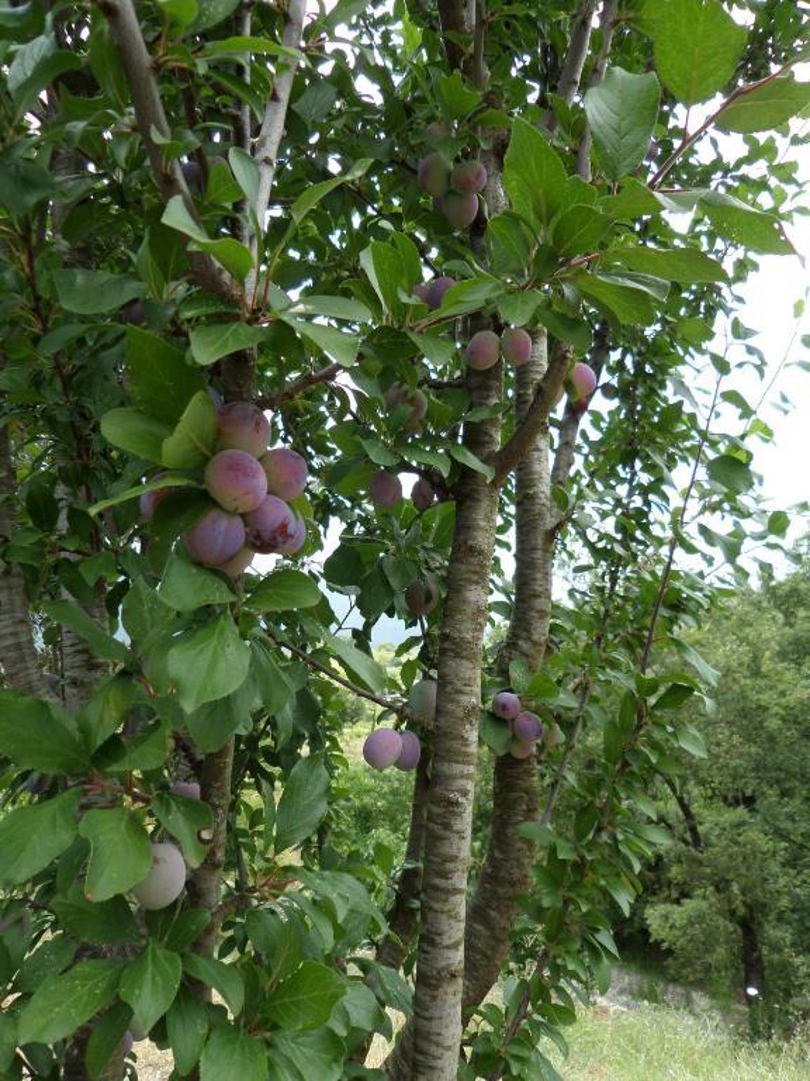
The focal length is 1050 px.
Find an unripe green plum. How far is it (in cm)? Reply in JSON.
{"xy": [162, 877], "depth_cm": 65.4}
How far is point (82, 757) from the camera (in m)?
0.59
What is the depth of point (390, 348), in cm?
63.4
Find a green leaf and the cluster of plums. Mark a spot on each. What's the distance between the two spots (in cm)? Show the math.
Green leaf: at (670, 263), depth ≈ 57.3 cm
Cluster of plums: at (245, 494), depth ≈ 55.7 cm
Gap in the image plane ≈ 26.1 cm
Depth gap = 57.3 − 55.7 = 1.6 cm
Straight-line distance = √(gap in the image plane² + depth gap²) = √(26.1² + 1.6²) = 26.1 cm
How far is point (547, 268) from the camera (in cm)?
58.5
